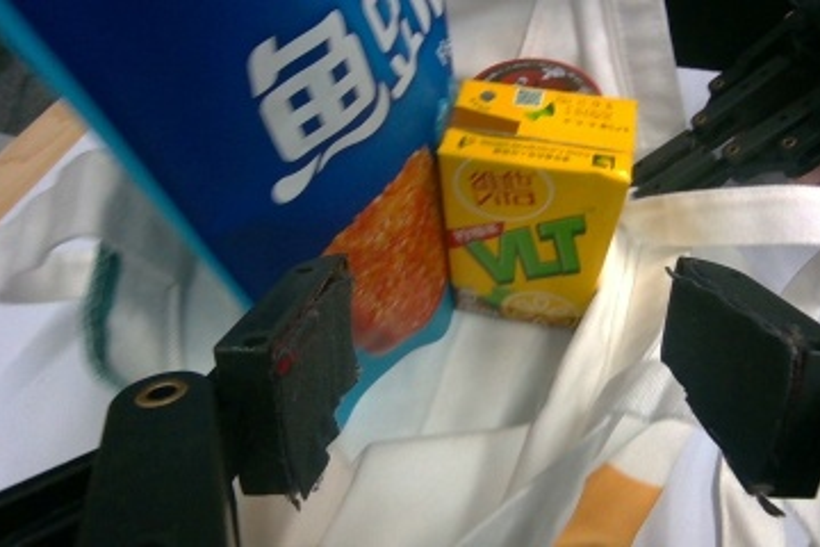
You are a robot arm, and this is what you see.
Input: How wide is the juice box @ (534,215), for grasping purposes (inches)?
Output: 2.4 inches
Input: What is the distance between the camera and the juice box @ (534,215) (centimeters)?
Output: 18.0 centimeters
